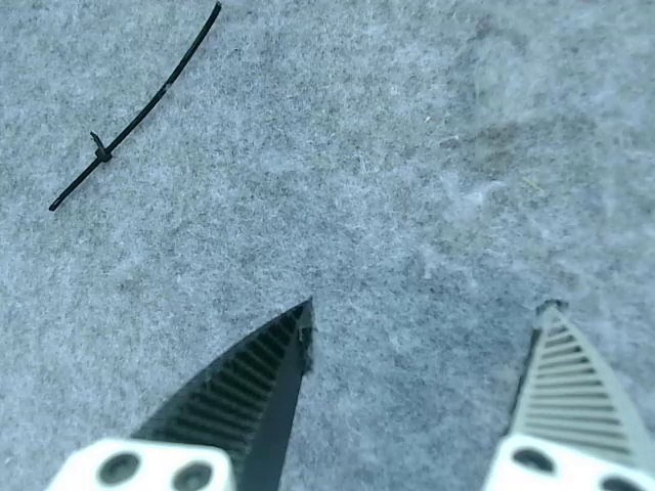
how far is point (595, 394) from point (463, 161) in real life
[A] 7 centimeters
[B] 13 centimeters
A
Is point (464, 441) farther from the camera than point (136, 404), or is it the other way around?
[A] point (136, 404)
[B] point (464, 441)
A
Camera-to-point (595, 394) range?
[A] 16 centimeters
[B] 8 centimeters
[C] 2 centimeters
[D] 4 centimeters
B
